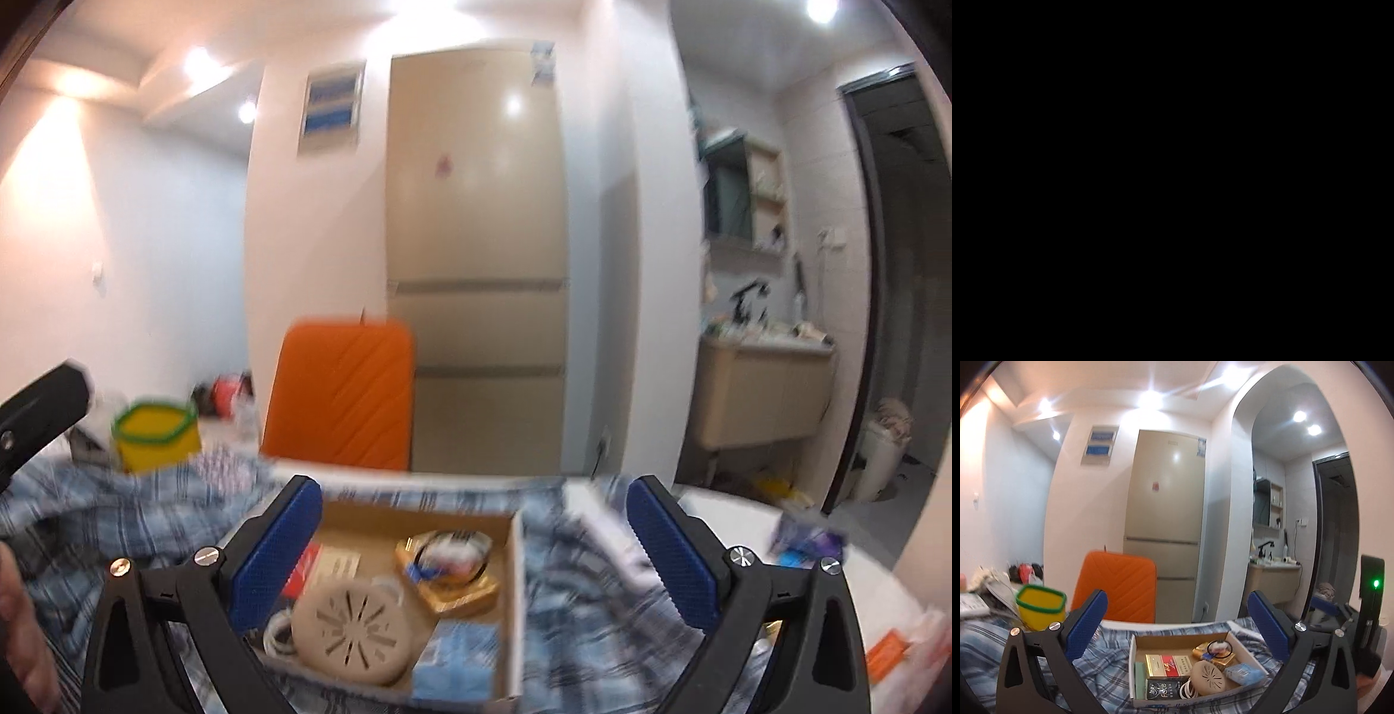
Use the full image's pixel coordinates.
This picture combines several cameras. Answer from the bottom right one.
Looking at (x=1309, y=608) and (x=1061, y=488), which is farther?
(x=1309, y=608)

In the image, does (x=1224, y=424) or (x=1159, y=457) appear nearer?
(x=1159, y=457)

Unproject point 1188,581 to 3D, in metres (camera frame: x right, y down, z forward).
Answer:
(0.082, 0.278, 1.142)

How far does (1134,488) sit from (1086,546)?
817 millimetres

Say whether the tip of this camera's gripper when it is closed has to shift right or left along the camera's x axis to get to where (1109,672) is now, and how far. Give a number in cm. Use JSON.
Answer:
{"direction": "left", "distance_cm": 12.9}

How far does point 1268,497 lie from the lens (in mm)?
1804

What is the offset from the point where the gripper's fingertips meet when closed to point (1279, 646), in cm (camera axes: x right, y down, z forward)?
(5.2, 1.7, -7.1)

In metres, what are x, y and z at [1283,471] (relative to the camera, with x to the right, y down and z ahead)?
(1.589, -1.056, 1.945)

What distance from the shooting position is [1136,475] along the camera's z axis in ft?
3.371

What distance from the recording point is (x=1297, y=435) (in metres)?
1.280

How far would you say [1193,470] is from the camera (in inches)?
43.95

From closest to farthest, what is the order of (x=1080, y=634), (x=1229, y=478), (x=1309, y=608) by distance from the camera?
1. (x=1080, y=634)
2. (x=1229, y=478)
3. (x=1309, y=608)

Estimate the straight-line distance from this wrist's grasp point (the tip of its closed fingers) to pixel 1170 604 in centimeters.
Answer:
106.7

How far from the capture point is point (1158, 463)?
1.055 meters

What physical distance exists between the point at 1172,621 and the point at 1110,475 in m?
1.422

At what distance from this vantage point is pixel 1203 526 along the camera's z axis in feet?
5.653

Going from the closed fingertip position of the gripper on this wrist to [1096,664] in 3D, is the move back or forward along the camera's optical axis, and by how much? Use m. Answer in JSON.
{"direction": "forward", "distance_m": 0.095}

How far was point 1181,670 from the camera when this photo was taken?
240mm

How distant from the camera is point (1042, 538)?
2493mm

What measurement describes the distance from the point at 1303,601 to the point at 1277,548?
799 mm

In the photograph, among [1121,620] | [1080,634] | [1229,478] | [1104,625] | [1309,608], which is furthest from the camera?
[1309,608]

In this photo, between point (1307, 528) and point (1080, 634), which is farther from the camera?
point (1307, 528)

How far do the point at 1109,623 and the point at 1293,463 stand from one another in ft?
8.887

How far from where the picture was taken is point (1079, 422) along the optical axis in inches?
51.49

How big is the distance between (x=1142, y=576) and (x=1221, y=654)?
42.4cm

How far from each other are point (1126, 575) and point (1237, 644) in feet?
1.581

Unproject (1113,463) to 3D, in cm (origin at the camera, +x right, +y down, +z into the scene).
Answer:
(-62.8, -79.1, 145.1)
